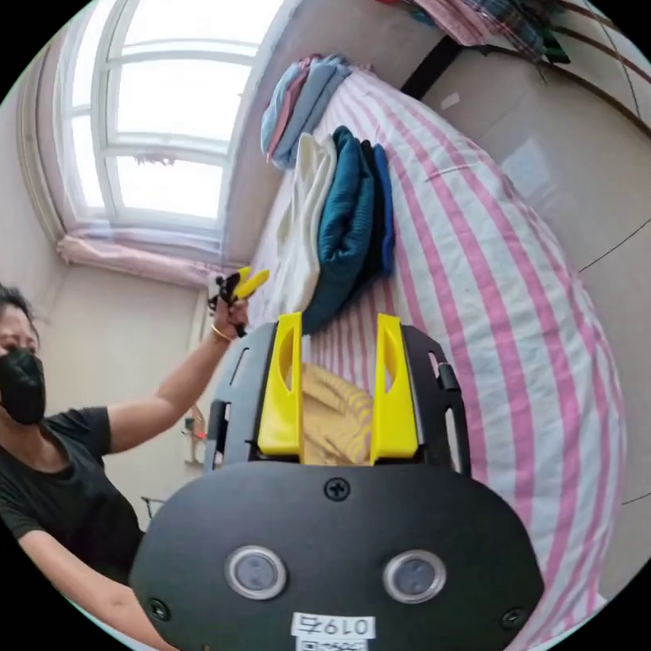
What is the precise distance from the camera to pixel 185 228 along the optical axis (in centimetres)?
240.3

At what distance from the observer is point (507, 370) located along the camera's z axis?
16.1 cm

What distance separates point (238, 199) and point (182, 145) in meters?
0.879

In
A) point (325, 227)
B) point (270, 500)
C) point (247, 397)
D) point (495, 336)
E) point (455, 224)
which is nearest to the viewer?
point (270, 500)

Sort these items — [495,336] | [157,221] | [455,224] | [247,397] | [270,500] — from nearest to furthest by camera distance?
[270,500] → [247,397] → [495,336] → [455,224] → [157,221]

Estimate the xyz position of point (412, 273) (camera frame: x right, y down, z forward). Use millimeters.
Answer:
(113, -68, 270)

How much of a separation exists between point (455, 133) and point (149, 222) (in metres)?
3.370

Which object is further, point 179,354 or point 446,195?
point 179,354

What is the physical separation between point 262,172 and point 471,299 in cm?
208.9

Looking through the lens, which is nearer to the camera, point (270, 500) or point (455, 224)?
point (270, 500)

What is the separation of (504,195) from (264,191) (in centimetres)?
216.8

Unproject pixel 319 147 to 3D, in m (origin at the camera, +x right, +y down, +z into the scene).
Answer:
(-0.018, -0.358, 0.367)

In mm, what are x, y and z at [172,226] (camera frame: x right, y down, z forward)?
(-2001, -1256, 2338)

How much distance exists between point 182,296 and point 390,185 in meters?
3.487

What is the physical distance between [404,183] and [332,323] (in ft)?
1.031

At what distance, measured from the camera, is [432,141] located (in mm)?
255

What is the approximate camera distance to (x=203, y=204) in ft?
7.352

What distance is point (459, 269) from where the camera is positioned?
0.211 metres

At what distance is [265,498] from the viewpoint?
1.72 inches

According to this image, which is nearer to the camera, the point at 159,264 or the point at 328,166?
the point at 328,166

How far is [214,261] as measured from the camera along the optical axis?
272.0 centimetres

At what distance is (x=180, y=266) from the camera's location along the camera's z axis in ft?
8.585

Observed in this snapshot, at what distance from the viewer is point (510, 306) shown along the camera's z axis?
166 millimetres
